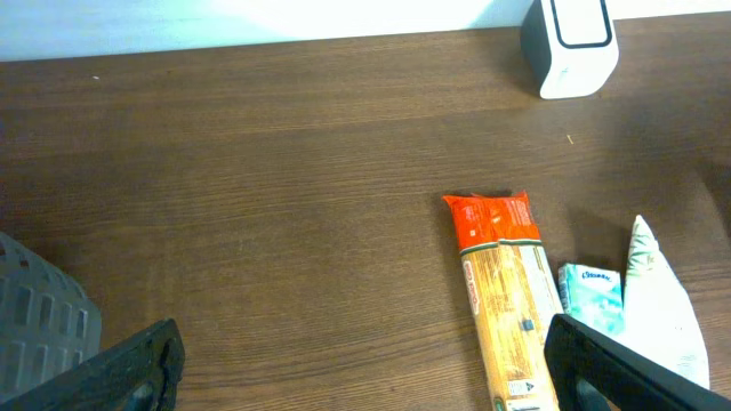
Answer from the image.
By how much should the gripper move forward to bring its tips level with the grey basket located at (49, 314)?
121 mm
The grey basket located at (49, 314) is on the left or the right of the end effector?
Left
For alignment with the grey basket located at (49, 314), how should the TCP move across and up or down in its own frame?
Left 216 mm, down 104 mm
